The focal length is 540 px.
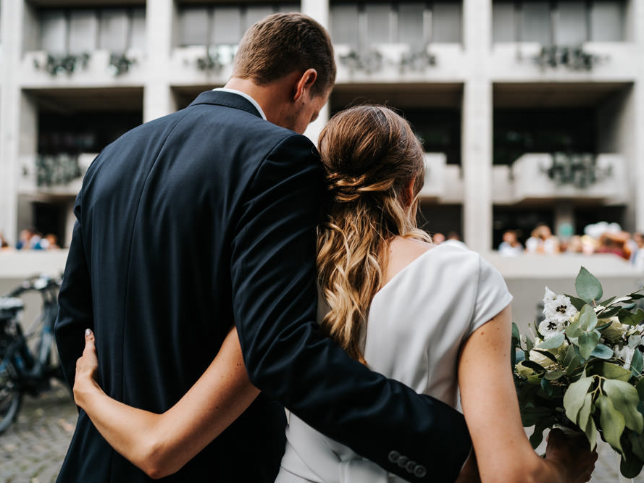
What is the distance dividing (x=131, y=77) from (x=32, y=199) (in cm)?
710

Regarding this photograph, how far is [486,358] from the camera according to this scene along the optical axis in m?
1.19

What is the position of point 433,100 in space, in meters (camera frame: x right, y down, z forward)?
(4.94, -6.26, 23.95)

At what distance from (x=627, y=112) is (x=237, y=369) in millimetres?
24701

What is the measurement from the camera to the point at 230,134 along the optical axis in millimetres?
1335

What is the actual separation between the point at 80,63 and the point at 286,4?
9.08 m

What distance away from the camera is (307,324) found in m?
1.16

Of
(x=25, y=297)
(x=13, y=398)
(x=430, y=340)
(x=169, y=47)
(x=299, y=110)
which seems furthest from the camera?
(x=169, y=47)

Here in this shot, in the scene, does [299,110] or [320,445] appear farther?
[299,110]

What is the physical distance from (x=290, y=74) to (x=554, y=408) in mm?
1215

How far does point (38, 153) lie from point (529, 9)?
2342 centimetres

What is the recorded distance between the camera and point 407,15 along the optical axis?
23523 mm

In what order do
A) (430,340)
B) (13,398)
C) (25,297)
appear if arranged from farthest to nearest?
(25,297) → (13,398) → (430,340)

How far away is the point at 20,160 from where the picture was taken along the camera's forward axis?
22.8 m

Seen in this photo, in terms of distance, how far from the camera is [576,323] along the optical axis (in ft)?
4.88

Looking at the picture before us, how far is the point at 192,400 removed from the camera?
1.26 meters

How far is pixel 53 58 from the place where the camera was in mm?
22400

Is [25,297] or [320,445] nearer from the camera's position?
[320,445]

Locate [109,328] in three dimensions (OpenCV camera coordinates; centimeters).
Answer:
(-55, 23, 141)

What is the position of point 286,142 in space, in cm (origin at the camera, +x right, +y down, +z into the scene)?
(-8, -24, 128)

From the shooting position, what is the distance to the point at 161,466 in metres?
1.26

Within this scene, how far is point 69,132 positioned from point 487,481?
28.8m

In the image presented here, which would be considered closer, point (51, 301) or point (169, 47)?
point (51, 301)
